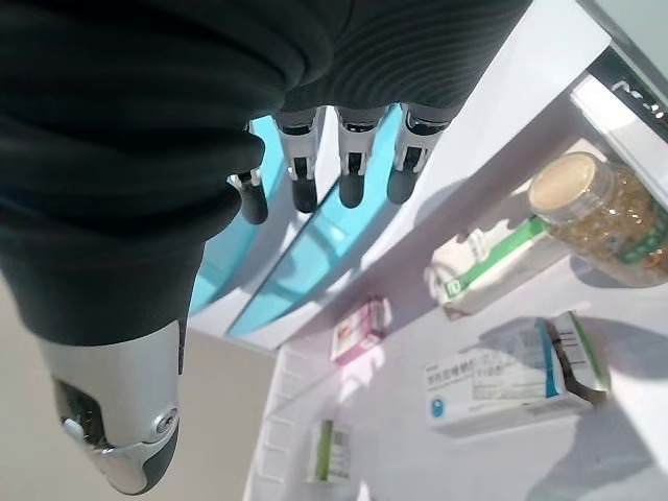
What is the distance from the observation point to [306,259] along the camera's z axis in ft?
1.074

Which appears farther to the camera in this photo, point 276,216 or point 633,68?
point 276,216

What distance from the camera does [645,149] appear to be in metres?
0.203

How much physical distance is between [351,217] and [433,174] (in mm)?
74

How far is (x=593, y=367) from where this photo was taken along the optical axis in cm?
21.5

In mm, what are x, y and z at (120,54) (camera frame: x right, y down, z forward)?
(-26, -25, 41)

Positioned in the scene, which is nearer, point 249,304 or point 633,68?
point 633,68

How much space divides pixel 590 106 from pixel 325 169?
168mm

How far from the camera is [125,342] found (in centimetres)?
6.4

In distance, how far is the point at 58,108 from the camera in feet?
0.139

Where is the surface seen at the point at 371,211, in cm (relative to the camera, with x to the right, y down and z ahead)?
(3.5, -3.5, 26.4)

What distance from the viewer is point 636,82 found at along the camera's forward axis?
0.181m

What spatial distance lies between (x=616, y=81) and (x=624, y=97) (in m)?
0.012

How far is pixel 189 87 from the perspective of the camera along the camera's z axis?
0.154ft

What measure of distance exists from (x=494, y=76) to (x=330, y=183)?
122mm

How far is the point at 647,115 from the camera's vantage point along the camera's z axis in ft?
0.629

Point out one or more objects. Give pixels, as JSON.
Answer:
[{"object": "pill jar", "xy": [601, 218]}]

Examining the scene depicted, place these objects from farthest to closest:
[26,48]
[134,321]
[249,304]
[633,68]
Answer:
[249,304] → [633,68] → [134,321] → [26,48]
